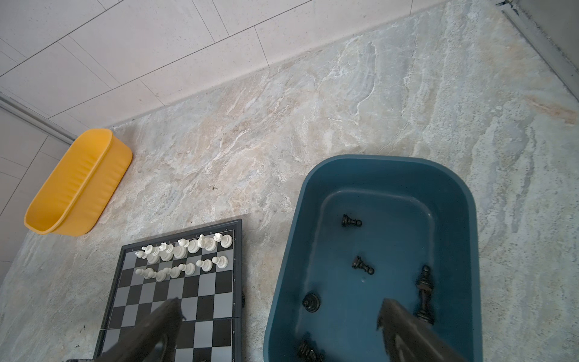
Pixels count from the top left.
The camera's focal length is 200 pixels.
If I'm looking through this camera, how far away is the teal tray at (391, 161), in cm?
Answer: ~22.8 cm
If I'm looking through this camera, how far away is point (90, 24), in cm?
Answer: ~43.1 cm
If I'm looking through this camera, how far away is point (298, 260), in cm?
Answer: ~24.4 cm
